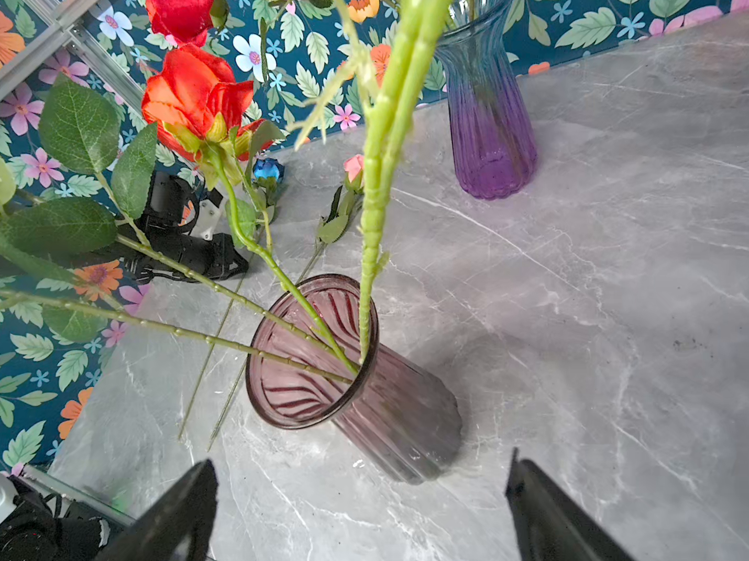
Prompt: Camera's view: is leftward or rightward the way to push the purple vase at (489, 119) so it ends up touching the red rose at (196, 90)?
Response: leftward

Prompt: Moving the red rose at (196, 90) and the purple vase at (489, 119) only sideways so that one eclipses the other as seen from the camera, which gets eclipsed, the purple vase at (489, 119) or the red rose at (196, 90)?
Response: the purple vase

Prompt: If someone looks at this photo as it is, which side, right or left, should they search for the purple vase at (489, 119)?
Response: right

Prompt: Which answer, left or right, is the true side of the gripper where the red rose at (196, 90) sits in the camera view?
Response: left

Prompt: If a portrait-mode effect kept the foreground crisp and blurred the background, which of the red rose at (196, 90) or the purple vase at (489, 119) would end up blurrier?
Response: the purple vase

